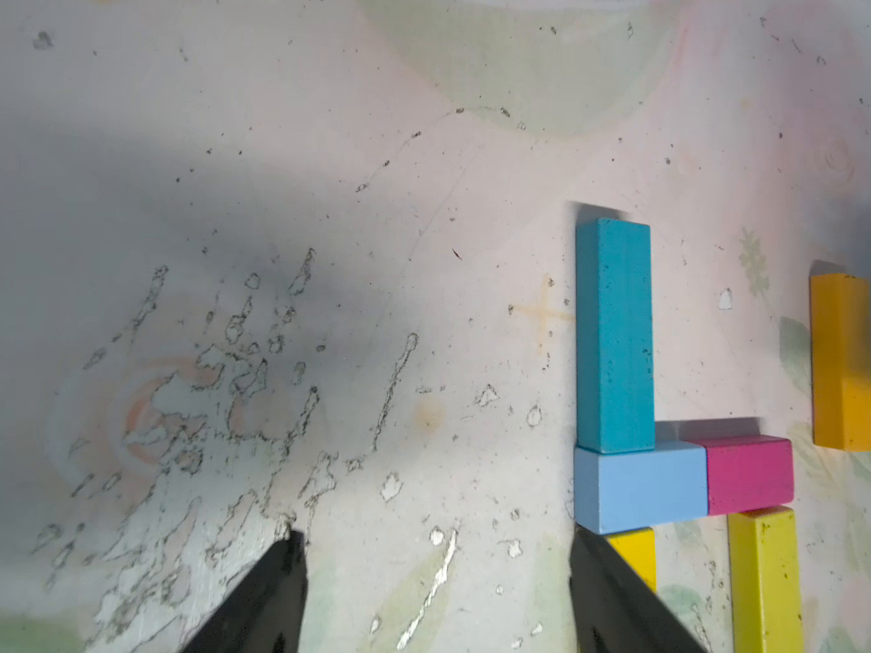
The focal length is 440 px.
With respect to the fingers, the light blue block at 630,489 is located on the right.
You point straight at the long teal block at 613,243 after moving 7.1 cm right and 2.2 cm up.
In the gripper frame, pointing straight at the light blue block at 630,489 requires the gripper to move down.
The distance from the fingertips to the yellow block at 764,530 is 19.0 cm.
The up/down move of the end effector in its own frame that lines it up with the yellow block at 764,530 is 9.6 cm down.
